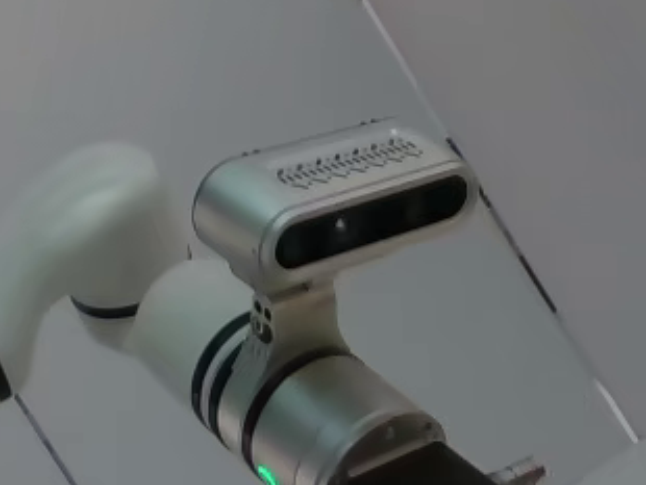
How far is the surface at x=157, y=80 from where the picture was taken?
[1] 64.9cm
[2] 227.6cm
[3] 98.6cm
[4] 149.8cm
3
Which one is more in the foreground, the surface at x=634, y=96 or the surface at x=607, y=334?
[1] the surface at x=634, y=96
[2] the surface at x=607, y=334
1
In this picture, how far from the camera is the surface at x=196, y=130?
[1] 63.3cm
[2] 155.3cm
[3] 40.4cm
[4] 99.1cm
4
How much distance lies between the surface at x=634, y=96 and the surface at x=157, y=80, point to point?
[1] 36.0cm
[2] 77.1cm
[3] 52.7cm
1
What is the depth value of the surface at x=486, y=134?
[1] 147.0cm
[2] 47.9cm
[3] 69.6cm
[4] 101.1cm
4
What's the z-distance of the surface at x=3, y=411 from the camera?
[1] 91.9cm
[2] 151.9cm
1
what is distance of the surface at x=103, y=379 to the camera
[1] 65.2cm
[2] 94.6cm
2
